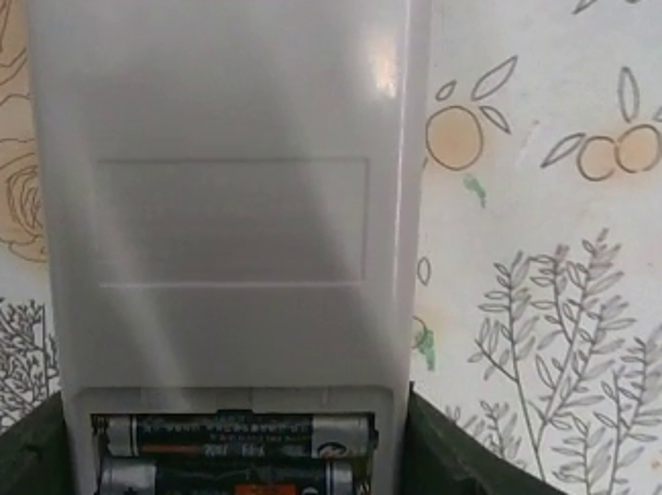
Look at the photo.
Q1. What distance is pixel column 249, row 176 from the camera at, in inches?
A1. 4.3 inches

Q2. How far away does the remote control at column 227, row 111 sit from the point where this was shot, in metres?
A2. 0.106 metres

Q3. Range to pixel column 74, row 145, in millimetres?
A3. 105 millimetres

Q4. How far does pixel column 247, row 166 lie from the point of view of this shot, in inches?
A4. 4.3 inches

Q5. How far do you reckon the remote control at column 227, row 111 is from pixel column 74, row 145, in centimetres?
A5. 2.1 centimetres

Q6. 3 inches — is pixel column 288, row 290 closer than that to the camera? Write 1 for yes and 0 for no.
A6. 0

